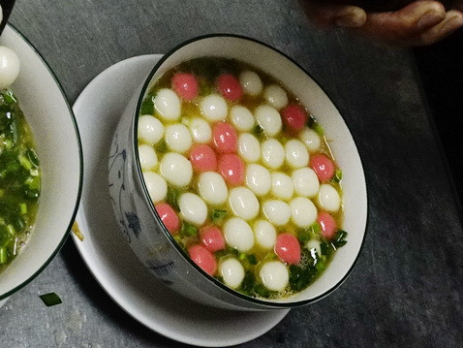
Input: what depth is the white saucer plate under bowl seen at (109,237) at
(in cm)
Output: The white saucer plate under bowl seen at (109,237) appears at a camera distance of 65.6cm.
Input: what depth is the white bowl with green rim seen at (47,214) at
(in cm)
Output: The white bowl with green rim seen at (47,214) appears at a camera distance of 58.8cm.
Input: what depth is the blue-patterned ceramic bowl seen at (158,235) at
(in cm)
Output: The blue-patterned ceramic bowl seen at (158,235) appears at a camera distance of 59.0cm.
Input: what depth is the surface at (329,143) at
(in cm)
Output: The surface at (329,143) appears at a camera distance of 69.7cm.
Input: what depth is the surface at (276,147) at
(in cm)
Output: The surface at (276,147) appears at a camera distance of 68.8cm.
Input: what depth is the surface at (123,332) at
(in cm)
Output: The surface at (123,332) appears at a camera distance of 65.9cm.
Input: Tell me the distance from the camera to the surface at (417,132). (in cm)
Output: The estimated depth of the surface at (417,132) from the camera is 83.4cm.
